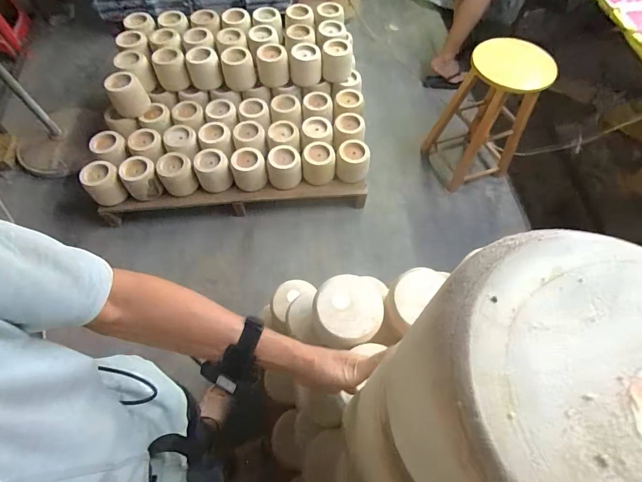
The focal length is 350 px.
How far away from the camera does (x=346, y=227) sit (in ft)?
5.14

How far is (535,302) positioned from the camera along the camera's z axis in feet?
0.45

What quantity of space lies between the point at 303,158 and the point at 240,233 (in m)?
0.48

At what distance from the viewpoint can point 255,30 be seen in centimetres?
160.9

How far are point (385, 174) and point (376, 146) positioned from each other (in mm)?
173

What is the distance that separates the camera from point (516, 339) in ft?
0.42

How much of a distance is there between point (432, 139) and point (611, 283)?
157.7 centimetres

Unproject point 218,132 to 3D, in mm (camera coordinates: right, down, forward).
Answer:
(-432, -456, 1468)

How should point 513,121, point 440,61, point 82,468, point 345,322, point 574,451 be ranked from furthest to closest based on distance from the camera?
point 440,61 > point 513,121 > point 345,322 > point 82,468 > point 574,451

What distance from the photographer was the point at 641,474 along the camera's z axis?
4.29 inches

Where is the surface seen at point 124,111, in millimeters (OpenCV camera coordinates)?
(-858, -565, 1513)

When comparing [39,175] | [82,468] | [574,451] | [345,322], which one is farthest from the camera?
[39,175]

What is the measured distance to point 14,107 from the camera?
1.57 meters

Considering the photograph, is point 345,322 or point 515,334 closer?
point 515,334

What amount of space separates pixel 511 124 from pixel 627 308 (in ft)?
4.99

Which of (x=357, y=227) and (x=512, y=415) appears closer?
(x=512, y=415)

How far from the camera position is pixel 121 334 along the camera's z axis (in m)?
0.36

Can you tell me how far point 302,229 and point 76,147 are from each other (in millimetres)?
1252

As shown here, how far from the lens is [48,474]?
24.7cm

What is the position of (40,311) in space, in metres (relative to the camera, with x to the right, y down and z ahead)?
(-0.234, 0.059, 0.290)

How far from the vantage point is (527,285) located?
0.456ft

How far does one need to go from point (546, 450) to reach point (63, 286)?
346 millimetres
